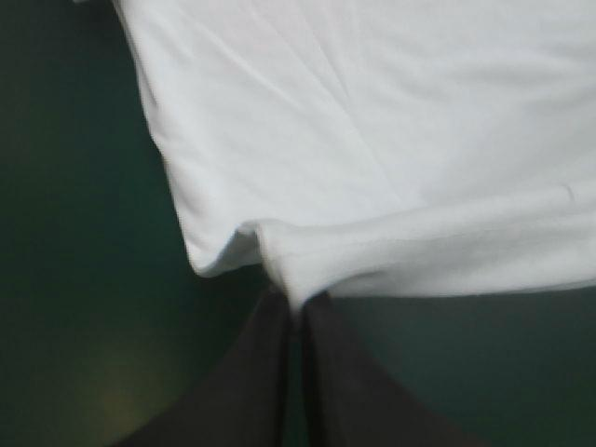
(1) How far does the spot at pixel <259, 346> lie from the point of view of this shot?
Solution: 0.087 meters
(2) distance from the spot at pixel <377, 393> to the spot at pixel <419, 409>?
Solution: 0.007 meters
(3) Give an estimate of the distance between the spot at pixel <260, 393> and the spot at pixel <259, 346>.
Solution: 0.015 meters
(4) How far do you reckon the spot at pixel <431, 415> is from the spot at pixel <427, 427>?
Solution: 0.004 meters
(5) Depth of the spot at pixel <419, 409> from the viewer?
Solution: 0.068 meters
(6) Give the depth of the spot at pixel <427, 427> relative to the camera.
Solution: 0.062 meters
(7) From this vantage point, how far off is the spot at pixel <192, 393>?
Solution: 0.073 meters
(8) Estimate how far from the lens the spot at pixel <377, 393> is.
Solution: 0.072 meters
